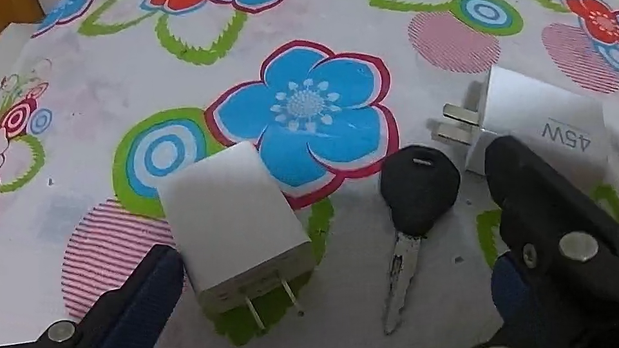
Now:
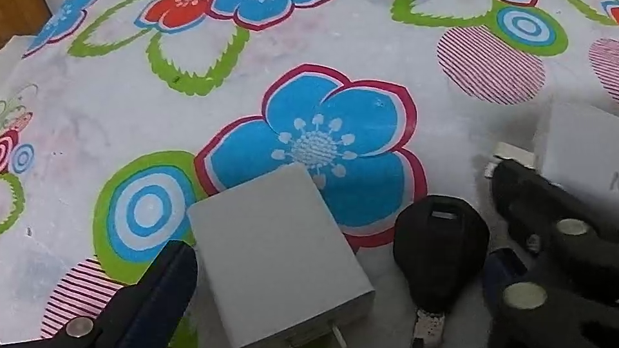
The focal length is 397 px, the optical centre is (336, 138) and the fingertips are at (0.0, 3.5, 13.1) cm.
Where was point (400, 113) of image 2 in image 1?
[377, 77]
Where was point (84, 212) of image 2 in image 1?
[105, 160]
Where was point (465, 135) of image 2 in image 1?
[430, 95]
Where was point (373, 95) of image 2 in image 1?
[354, 64]
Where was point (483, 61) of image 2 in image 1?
[447, 39]
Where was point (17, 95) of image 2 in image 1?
[31, 69]
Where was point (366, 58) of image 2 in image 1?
[348, 35]
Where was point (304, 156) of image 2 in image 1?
[298, 109]
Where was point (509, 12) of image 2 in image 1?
[471, 0]
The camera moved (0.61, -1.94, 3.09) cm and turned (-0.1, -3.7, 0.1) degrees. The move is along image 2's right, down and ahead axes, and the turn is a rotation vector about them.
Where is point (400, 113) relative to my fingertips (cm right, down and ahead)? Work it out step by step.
In image 1: (377, 77)
Lens distortion: small
Without the rotation = (377, 77) rotated by (0.1, 3.7, -0.1) degrees = (403, 76)
Shift in y = 76 − 113 = -37 px
Pixels from centre = 76 − 138 = -62 px
Depth = (focal length × move down − pixels from centre × move ahead) / shift = (397 × (-1.94) − (-62) × 3.09) / (-37) = (-770.18 − (-191.58)) / (-37) = -578.6 / (-37) = 15.6 cm
Right of the camera = (x − centre x) × depth / focal length = (400 − 336) × 15.6 / 397 = 2.5 cm
Down from the camera = (y − centre y) × depth / focal length = (113 − 138) × 15.6 / 397 = -1.0 cm
Offset = (right, down, depth) − fingertips = (2.5, -1.0, 15.6) − (0.0, 3.5, 13.1) = (2.5, -4.5, 2.5) cm
Would the fingertips close on that exact spot? no
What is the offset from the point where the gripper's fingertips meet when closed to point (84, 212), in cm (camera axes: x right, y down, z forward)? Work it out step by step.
In image 1: (105, 160)
Lens distortion: too large to triangulate
Depth by eye ≈ 13.4 cm
Right of the camera ≈ -10.1 cm
Down from the camera ≈ 3.0 cm
Offset = (right, down, depth) − fingertips = (-10.1, 3.0, 13.4) − (0.0, 3.5, 13.1) = (-10.1, -0.5, 0.3) cm
Would the fingertips close on that exact spot? no
